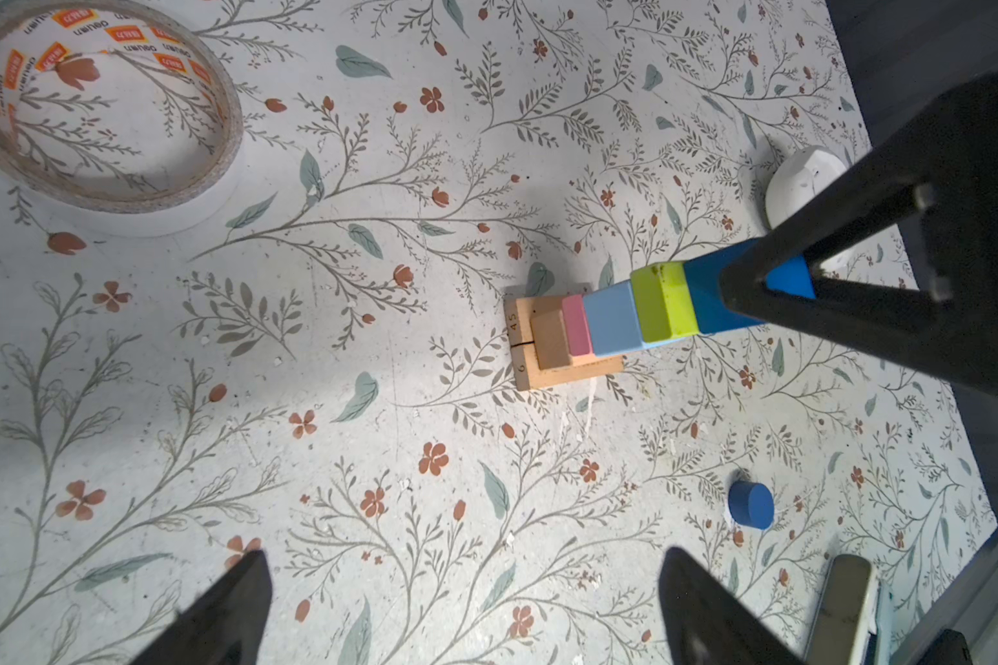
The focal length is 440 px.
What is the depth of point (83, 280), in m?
0.180
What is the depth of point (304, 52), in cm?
24.0
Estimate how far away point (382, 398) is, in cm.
22.5
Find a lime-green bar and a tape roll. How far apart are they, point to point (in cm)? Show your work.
Lime-green bar: pixel (659, 283), depth: about 17.7 cm
Tape roll: pixel (99, 101), depth: about 19.3 cm
Difference in the image plane: about 25.4 cm
Depth difference = 19.3 - 17.7 = 1.6 cm
Distance = sqrt(difference in the image plane^2 + depth difference^2) = sqrt(25.4^2 + 1.6^2) = 25.5 cm
